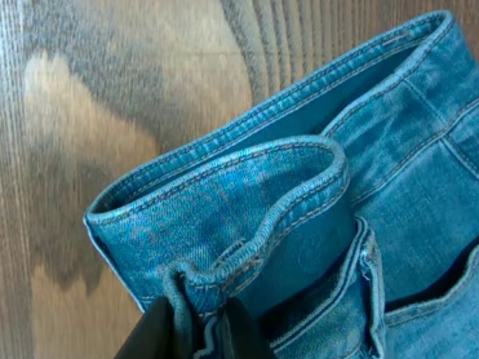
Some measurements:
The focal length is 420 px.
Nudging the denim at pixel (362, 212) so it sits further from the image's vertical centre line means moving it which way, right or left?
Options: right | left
right
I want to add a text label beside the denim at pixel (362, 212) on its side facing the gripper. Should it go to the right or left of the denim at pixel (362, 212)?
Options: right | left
left
